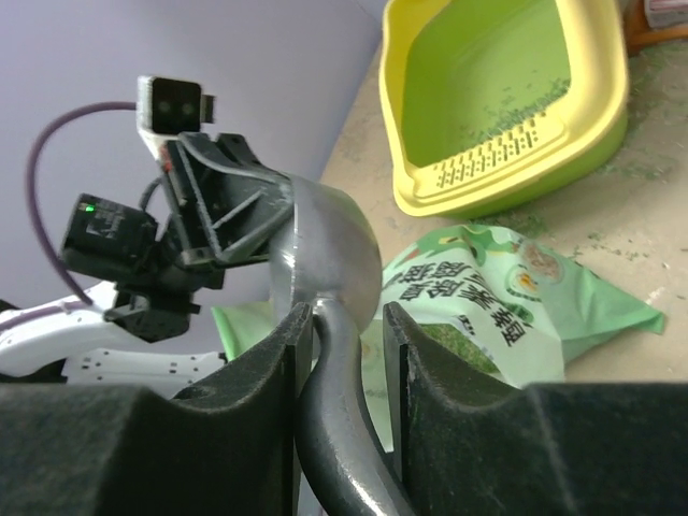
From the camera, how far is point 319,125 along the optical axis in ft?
3.07

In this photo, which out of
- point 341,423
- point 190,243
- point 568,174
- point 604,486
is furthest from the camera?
point 568,174

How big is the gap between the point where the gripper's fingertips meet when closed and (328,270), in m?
0.05

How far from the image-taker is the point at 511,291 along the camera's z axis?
0.33m

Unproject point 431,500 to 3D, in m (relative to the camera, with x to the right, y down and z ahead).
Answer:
(0.014, 0.041, 0.072)

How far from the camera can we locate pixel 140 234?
13.45 inches

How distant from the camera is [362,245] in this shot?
8.65 inches

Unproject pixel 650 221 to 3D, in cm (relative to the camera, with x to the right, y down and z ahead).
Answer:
(27.9, -3.9, 38.8)

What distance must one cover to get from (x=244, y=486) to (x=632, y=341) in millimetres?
404

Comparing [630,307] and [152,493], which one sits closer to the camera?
[152,493]

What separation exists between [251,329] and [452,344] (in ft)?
0.57

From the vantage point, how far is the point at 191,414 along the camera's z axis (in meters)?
0.04

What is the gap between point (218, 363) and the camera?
0.60 m

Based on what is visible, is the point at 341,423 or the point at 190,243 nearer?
the point at 341,423

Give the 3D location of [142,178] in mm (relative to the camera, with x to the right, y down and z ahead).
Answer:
(-378, -153, 758)

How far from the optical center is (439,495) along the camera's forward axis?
67mm

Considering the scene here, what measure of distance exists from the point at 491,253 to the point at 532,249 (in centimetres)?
3.8

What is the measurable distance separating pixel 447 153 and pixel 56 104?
627 millimetres

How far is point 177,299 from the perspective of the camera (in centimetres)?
39.3

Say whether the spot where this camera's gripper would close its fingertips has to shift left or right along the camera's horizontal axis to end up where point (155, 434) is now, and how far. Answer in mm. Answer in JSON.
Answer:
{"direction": "left", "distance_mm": 16}

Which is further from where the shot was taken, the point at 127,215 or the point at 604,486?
the point at 127,215

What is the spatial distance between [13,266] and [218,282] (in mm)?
515

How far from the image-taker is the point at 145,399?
3.5 cm

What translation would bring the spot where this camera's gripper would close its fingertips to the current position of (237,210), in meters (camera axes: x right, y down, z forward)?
(-0.074, -0.051, 0.129)

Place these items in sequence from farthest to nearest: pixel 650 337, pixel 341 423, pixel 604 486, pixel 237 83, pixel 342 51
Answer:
pixel 342 51 → pixel 237 83 → pixel 650 337 → pixel 341 423 → pixel 604 486

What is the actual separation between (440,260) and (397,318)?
0.23m

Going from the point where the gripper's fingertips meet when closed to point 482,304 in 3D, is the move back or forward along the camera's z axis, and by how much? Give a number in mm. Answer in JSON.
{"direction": "forward", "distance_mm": 126}
